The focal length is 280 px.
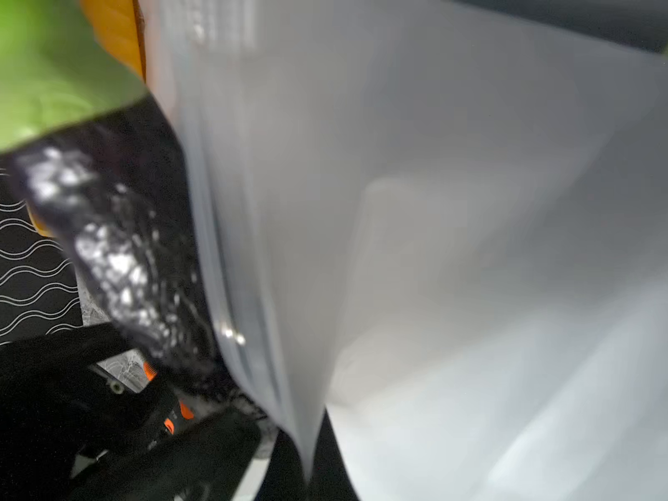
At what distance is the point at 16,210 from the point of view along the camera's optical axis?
17.56 inches

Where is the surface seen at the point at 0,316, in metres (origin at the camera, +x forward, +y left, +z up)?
(0.440, 0.589, -0.109)

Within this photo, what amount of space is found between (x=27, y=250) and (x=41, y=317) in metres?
0.12

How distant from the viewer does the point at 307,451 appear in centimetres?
6.8

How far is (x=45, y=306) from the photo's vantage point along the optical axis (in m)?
0.49

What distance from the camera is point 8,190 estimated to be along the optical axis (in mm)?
436

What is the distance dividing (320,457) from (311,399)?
1.00 inches

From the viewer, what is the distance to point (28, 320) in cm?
47.4

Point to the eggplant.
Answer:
[122,243]

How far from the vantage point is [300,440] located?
71 millimetres

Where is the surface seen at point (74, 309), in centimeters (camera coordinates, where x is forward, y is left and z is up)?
(53.6, 54.1, -11.6)

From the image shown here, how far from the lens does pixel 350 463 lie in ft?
0.56

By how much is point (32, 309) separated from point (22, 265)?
0.08 meters

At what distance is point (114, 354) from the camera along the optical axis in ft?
0.39
